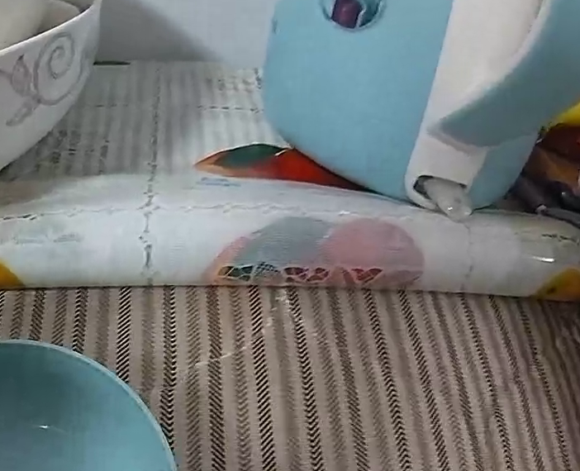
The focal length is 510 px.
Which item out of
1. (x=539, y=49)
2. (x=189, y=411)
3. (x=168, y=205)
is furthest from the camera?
(x=168, y=205)

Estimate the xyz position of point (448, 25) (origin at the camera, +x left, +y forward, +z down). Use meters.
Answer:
(-0.062, 0.176, -0.081)

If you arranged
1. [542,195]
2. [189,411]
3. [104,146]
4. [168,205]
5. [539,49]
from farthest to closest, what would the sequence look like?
[542,195] → [104,146] → [168,205] → [189,411] → [539,49]

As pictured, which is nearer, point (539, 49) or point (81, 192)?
point (539, 49)

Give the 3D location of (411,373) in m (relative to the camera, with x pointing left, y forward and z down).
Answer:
(-0.046, 0.182, 0.049)

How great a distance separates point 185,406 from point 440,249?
4.40 inches

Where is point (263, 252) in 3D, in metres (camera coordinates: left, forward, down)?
(0.009, 0.174, 0.006)

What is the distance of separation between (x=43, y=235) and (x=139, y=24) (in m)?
0.196

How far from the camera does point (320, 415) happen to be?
16.1 centimetres

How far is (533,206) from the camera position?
25.9 cm

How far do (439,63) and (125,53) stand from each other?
0.687 ft

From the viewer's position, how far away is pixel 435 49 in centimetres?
18.2

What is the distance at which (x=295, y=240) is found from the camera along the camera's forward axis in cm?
17.7

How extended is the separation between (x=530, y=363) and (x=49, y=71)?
22.0 cm

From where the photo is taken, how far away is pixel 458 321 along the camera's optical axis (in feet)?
0.676

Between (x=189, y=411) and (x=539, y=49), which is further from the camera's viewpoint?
(x=189, y=411)

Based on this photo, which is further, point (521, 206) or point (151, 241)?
point (521, 206)

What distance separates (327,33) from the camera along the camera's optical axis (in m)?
0.205

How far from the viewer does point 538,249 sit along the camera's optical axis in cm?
20.7

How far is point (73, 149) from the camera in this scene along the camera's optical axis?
0.759 feet

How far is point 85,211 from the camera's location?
16.9 centimetres

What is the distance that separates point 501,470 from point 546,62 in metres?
0.138
